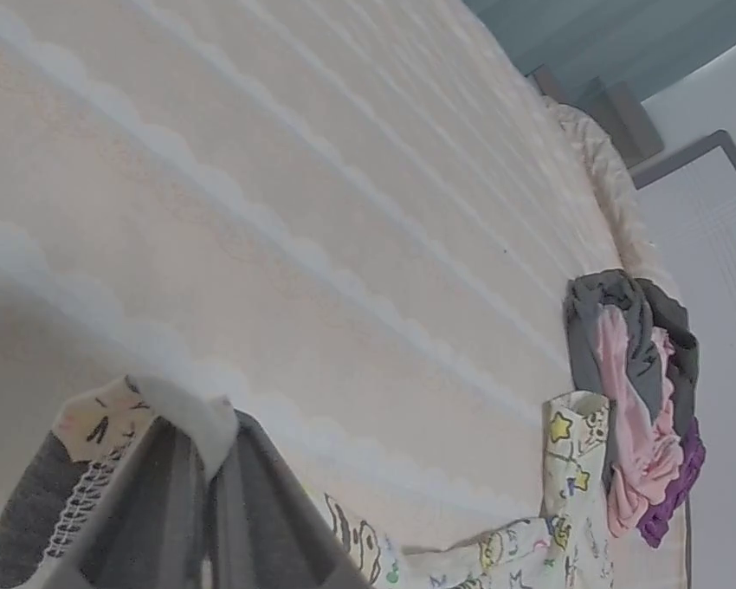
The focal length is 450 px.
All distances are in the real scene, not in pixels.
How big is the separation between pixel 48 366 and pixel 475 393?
10.38 inches

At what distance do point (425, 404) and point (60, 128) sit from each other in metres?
0.23

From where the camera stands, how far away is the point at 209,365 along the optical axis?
15.8 cm

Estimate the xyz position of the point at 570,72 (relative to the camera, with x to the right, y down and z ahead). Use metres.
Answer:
(0.794, -0.755, 1.556)

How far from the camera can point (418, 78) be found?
0.44 meters

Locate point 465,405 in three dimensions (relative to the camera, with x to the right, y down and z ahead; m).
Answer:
(0.062, 0.070, 0.299)

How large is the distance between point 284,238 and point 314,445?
9.2 cm

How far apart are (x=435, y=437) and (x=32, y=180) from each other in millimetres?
237

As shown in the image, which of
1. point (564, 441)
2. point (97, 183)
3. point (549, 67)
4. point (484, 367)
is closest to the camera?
point (97, 183)

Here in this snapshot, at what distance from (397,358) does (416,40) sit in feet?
1.36

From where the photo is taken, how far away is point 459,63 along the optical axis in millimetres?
612

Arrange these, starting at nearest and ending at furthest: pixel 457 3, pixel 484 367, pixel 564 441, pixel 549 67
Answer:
1. pixel 484 367
2. pixel 564 441
3. pixel 457 3
4. pixel 549 67

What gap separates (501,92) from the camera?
0.76m

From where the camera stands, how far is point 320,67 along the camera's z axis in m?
0.29

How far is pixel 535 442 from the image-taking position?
37.5cm

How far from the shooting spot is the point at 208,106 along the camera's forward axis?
0.631 ft

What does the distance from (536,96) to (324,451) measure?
45.17 inches

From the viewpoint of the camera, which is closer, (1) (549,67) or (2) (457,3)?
(2) (457,3)

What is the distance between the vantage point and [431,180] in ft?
1.21

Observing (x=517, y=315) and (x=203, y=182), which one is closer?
(x=203, y=182)

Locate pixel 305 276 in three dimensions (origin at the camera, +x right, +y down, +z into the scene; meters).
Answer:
(-0.029, -0.008, 0.213)

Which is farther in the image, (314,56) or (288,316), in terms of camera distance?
(314,56)

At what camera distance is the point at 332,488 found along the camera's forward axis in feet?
0.63
